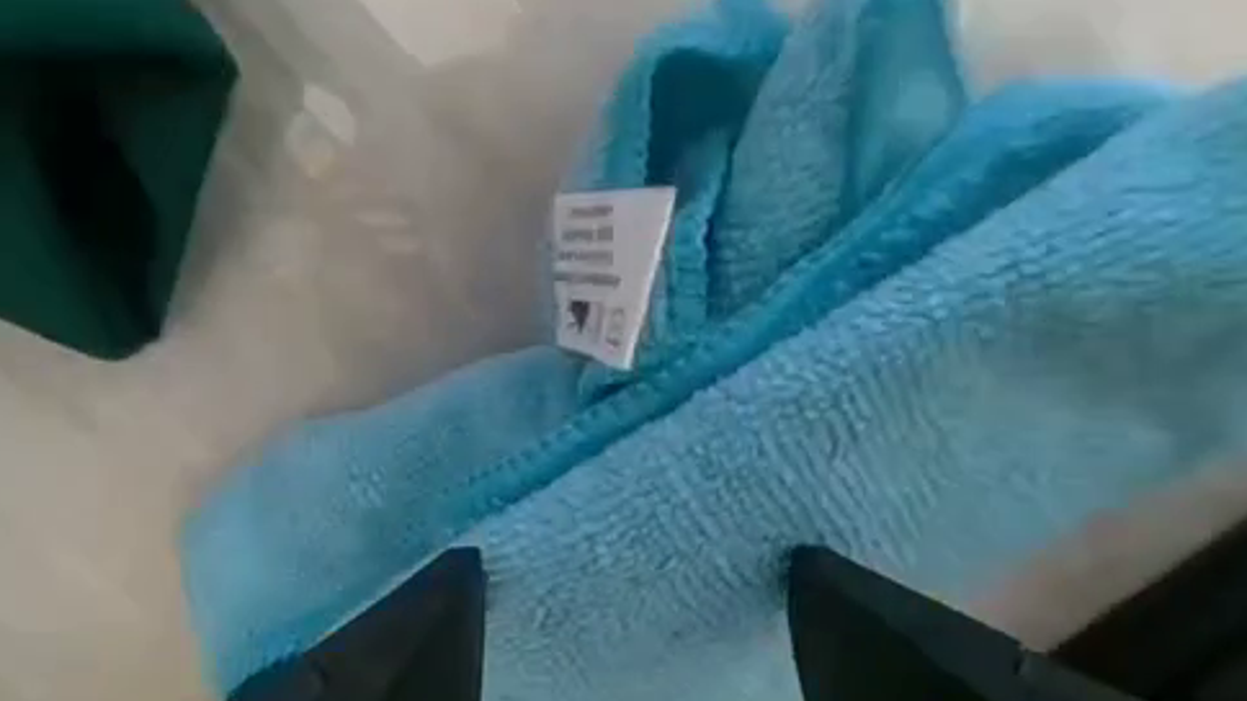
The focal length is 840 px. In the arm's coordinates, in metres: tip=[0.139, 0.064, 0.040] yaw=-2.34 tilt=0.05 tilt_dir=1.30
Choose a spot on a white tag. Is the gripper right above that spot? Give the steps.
White tag: pixel (611, 243)
Where the gripper would land: (636, 564)
Offset right in the picture ≈ -0.004 m
Offset up in the picture ≈ 0.041 m
Picture right, in the arm's axes = (cos(yaw), sin(yaw)) = (cos(-2.34), sin(-2.34)) = (-0.696, -0.718)
Picture up, in the arm's axes = (-sin(yaw), cos(yaw)) = (0.718, -0.696)
Move = offset right * picture right + offset up * picture up = -0.004 * (-0.696, -0.718) + 0.041 * (0.718, -0.696) = (0.032, -0.026) m
Goal = tip + move = (0.139, 0.064) + (0.032, -0.026) = (0.171, 0.038) m
Distance to move = sqrt(0.032^2 + (-0.026)^2) = 0.041 m
Lined up (within 0.02 m)? 0.041 >= 0.02, so no
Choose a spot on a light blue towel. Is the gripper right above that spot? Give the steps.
Light blue towel: pixel (810, 488)
Where the gripper would land: (636, 564)
Offset right in the picture ≈ 0.024 m
Offset up in the picture ≈ 0.010 m
Picture right, in the arm's axes = (cos(yaw), sin(yaw)) = (cos(-2.34), sin(-2.34)) = (-0.696, -0.718)
Picture up, in the arm's axes = (-sin(yaw), cos(yaw)) = (0.718, -0.696)
Move = offset right * picture right + offset up * picture up = 0.024 * (-0.696, -0.718) + 0.010 * (0.718, -0.696) = (-0.010, -0.024) m
Goal = tip + move = (0.139, 0.064) + (-0.010, -0.024) = (0.129, 0.040) m
Distance to move = sqrt((-0.010)^2 + (-0.024)^2) = 0.026 m
Lined up (within 0.02 m)? 0.026 >= 0.02, so no
